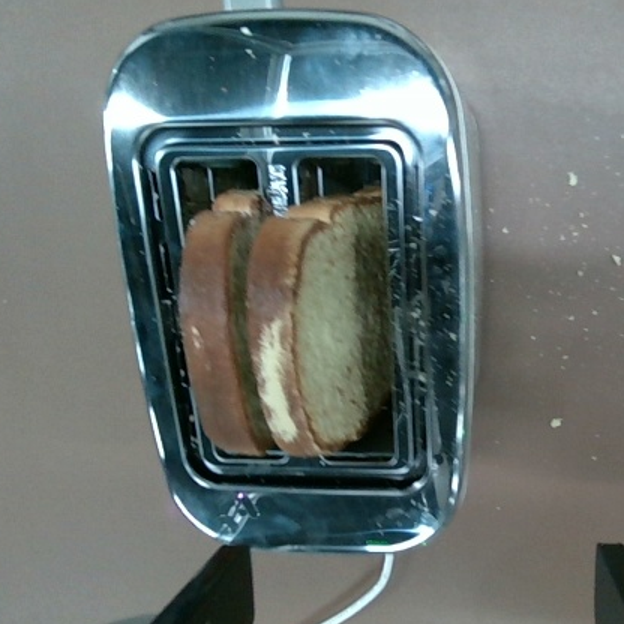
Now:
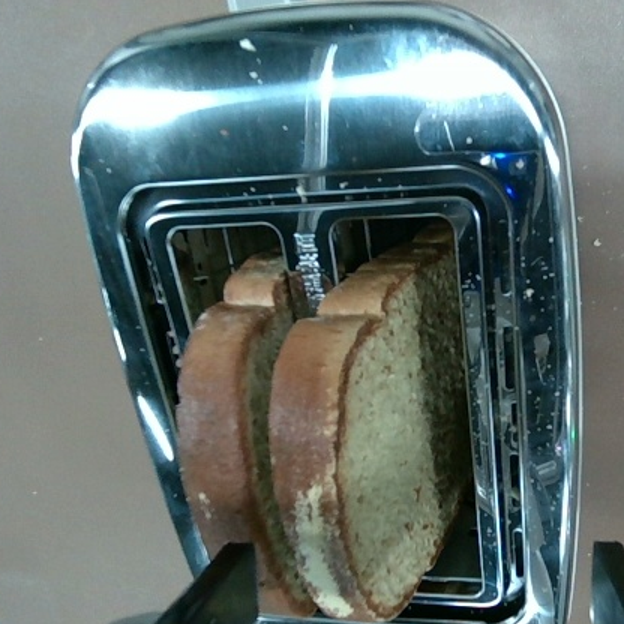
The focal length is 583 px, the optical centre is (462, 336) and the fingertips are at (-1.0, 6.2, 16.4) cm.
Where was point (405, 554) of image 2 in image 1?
[337, 410]
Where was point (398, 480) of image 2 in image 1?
[334, 351]
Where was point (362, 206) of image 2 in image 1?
[318, 149]
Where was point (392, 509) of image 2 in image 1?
[328, 369]
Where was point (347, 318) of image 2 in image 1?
[304, 219]
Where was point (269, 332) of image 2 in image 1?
[247, 229]
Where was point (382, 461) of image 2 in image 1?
[323, 328]
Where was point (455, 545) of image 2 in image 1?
[375, 437]
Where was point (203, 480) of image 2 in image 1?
[195, 318]
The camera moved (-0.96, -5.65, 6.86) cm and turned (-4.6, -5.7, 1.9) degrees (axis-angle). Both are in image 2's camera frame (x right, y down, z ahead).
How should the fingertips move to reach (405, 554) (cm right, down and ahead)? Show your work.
Same point in image 1: (337, 410)
Lens distortion: small
Corrected for the turn = (337, 410) rotated by (4.6, 5.7, -1.9) degrees = (399, 365)
Shift in y = 365 - 554 = -189 px
Pixels from centre = 365 - 336 = 29 px
Depth = (focal length * move down - pixels from centre * move ahead) / shift = (583 * (-5.65) - 29 * 6.86) / (-189) = (-3293.95 - 198.94) / (-189) = -3492.89 / (-189) = 18.5 cm
Right of the camera = (x - centre x) * depth / focal length = (405 - 462) * 18.5 / 583 = -1.8 cm
Down from the camera = (y - centre y) * depth / focal length = (554 - 336) * 18.5 / 583 = 6.9 cm
Offset = (right, down, depth) - fingertips = (-1.8, 6.9, 18.5) - (-1.0, 6.2, 16.4) = (-0.8, 0.7, 2.1) cm
If I closed now, would that point be between the fingertips? no
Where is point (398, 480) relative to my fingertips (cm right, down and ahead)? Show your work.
Same point in image 1: (334, 351)
Lens distortion: small
Corrected for the turn = (334, 351) rotated by (4.6, 5.7, -1.9) degrees = (393, 307)
Shift in y = 307 - 480 = -173 px
Pixels from centre = 307 - 336 = -29 px
Depth = (focal length * move down - pixels from centre * move ahead) / shift = (583 * (-5.65) - (-29) * 6.86) / (-173) = (-3293.95 - (-198.94)) / (-173) = -3095.01 / (-173) = 17.9 cm
Right of the camera = (x - centre x) * depth / focal length = (398 - 462) * 17.9 / 583 = -2.0 cm
Down from the camera = (y - centre y) * depth / focal length = (480 - 336) * 17.9 / 583 = 4.4 cm
Offset = (right, down, depth) - fingertips = (-2.0, 4.4, 17.9) - (-1.0, 6.2, 16.4) = (-1.0, -1.8, 1.5) cm
If I closed now, would that point be between the fingertips? no
